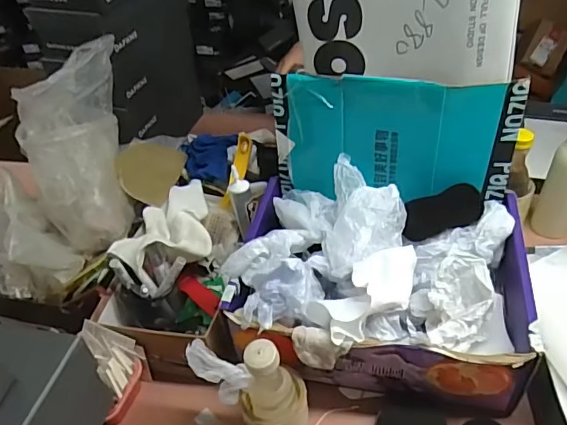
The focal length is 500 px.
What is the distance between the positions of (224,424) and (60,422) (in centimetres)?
37.7

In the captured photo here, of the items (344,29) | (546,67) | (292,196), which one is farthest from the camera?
(546,67)

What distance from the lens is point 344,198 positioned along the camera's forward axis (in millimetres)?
758

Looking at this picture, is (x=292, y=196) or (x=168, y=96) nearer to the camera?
(x=292, y=196)

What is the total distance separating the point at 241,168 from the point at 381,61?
0.330 meters

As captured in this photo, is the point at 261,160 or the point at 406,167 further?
the point at 261,160

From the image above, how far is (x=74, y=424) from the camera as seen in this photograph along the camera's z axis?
38.5 centimetres

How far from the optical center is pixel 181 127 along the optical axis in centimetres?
127.5

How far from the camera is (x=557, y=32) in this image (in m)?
2.357

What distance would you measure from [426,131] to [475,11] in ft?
0.567

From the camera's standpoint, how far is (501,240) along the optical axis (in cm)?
72.8

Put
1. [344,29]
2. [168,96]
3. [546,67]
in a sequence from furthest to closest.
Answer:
[546,67] → [168,96] → [344,29]

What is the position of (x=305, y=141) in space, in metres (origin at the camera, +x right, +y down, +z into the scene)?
(0.036, -0.115, 0.817)

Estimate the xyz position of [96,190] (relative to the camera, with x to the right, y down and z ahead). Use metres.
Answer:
(-0.301, -0.035, 0.809)

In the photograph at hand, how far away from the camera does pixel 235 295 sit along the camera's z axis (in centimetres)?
69.3

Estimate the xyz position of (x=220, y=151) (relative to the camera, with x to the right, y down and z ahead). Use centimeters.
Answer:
(-12.2, -11.8, 97.3)

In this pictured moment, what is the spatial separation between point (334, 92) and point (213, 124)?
684 mm

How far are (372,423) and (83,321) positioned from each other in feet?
1.426

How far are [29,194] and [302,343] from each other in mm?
535

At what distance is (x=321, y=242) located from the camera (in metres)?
0.745

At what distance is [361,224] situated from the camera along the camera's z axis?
2.321ft

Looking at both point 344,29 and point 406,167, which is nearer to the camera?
point 344,29

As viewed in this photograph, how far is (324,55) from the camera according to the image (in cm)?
71.0
